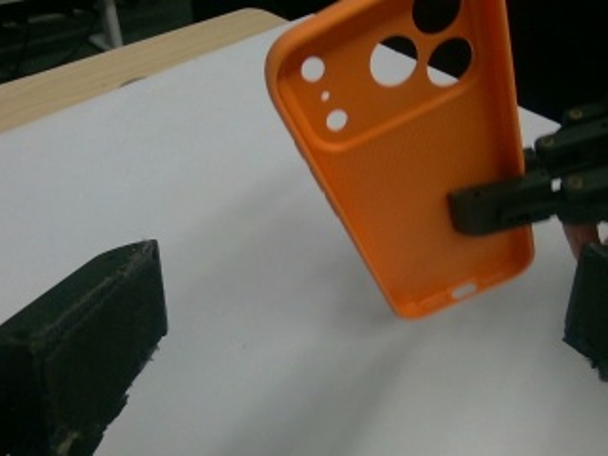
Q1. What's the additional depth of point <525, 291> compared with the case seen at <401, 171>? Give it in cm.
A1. Roughly 10.5 centimeters farther from the camera.

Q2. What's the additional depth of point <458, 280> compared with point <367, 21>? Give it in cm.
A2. Roughly 7.9 centimeters farther from the camera.

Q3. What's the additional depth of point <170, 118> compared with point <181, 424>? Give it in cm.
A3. Roughly 15.5 centimeters farther from the camera.

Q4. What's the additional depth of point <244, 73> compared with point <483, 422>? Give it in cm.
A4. Roughly 20.3 centimeters farther from the camera.

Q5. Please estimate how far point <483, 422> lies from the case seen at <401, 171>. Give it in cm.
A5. Around 14.1 centimeters.

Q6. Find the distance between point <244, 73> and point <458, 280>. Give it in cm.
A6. Close to 30.3 centimeters.

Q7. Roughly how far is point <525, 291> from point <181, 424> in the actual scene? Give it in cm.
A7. Somewhere around 22.3 centimeters.

